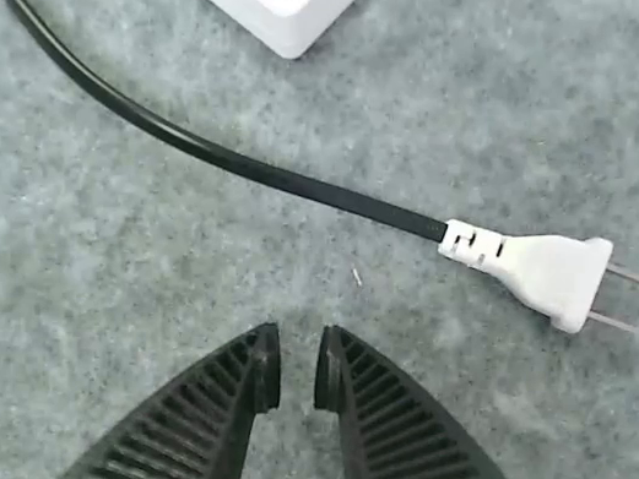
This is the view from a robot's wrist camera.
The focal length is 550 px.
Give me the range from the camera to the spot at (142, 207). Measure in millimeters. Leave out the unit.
137

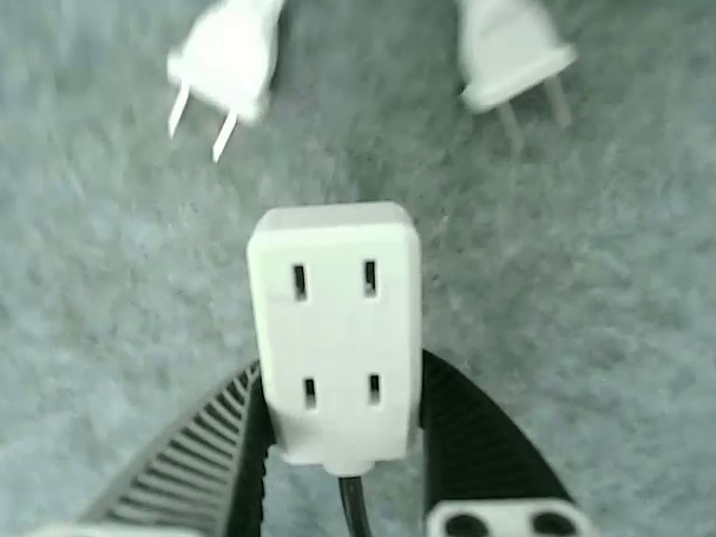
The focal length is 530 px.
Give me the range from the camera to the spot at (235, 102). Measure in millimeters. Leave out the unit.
131

